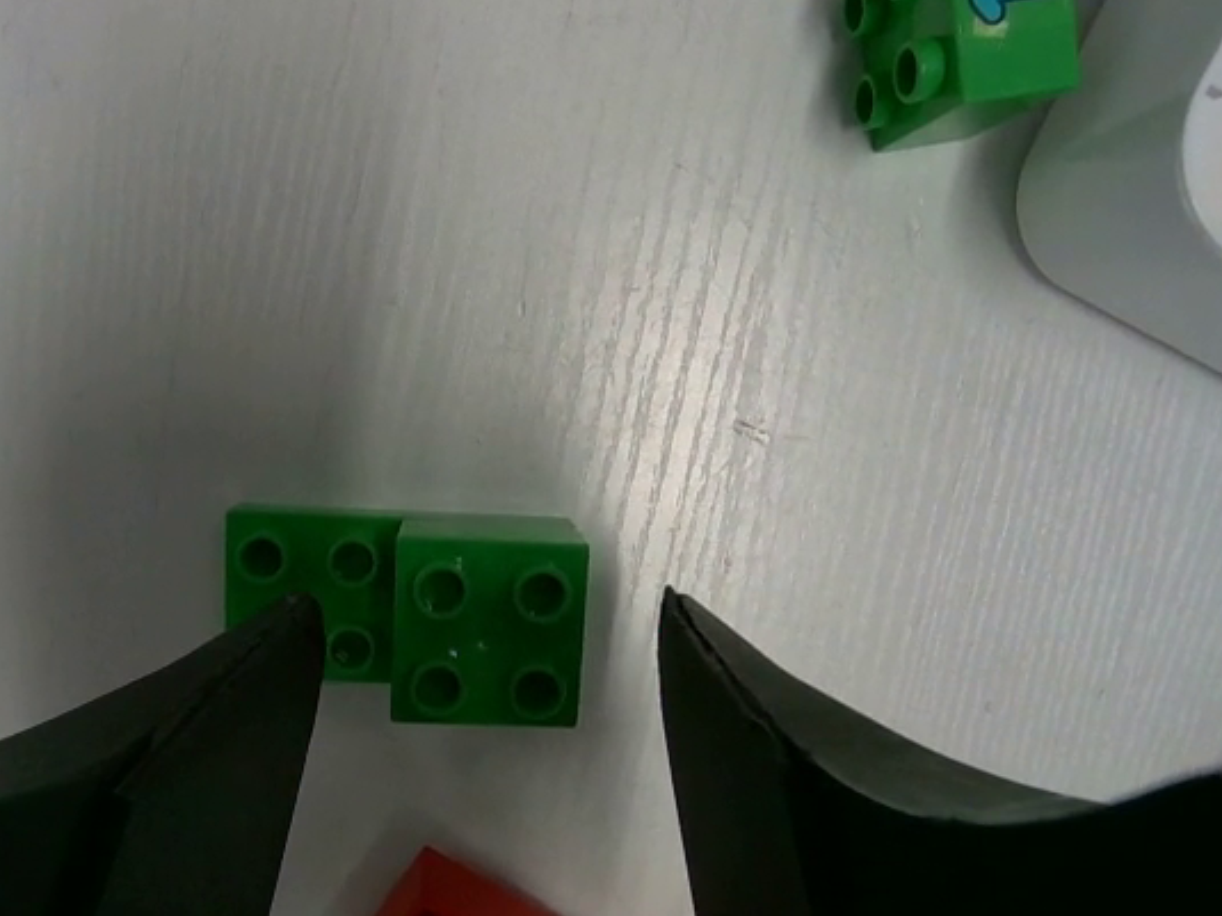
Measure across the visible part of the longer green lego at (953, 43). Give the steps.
Physical size ≈ 3.5 cm
Edges: (858, 53), (1074, 31)
Size in the image = √((1074 - 858)² + (53 - 31)²) = 217 px
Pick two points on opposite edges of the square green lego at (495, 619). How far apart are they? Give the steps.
Physical size ≈ 3.0 cm
Edges: (397, 616), (584, 623)
Size in the image = √((584 - 397)² + (623 - 616)²) = 187 px
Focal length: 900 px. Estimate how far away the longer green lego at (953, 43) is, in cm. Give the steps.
Distance = focal length · physical size / size in the image = 900 · 3.5 / 217 = 14.5 cm
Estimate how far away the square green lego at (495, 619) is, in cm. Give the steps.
Distance = focal length · physical size / size in the image = 900 · 3.0 / 187 = 14.4 cm
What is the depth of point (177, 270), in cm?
16.2
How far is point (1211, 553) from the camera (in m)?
0.184
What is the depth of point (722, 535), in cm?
17.6
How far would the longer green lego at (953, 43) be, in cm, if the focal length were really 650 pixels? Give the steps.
Distance = focal length · physical size / size in the image = 650 · 3.5 / 217 = 10.5 cm
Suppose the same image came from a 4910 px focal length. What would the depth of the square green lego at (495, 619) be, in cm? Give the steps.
Distance = focal length · physical size / size in the image = 4910 · 3.0 / 187 = 78.8 cm
